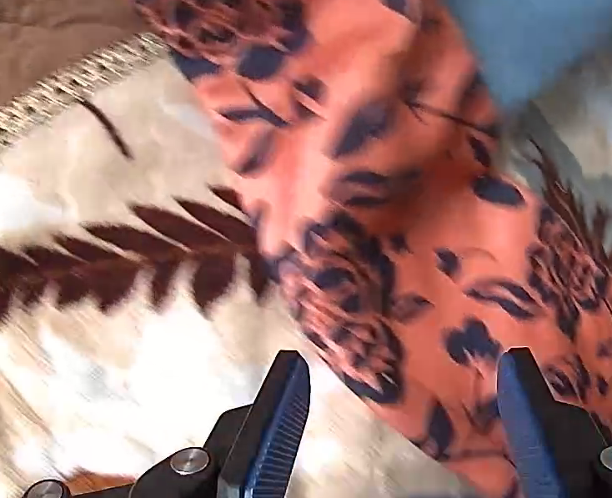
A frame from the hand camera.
Am I right that pixel (293, 198) is closer to the camera than pixel (552, 478), or not?
Options: No | Yes
No

Am I right that pixel (96, 159) is closer to the camera than pixel (31, 445), or not?
Options: No | Yes
No

Give me the range from the camera to pixel (194, 179).
Options: 88.2 cm | 40.4 cm | 192.6 cm | 18.5 cm
18.5 cm

Checking: how far is pixel (295, 480) from my camera right now?
Options: 16.5 cm | 24.8 cm
16.5 cm

i need the depth for pixel (279, 341)
Options: 18.1 cm | 6.9 cm | 4.2 cm | 11.2 cm
18.1 cm

how far pixel (31, 445) from pixel (279, 341)
Options: 38.3 cm | 19.0 cm | 9.4 cm
9.4 cm

Can you measure pixel (552, 478) to pixel (295, 480)?
Options: 20.6 cm | 69.7 cm | 37.9 cm | 11.2 cm
11.2 cm

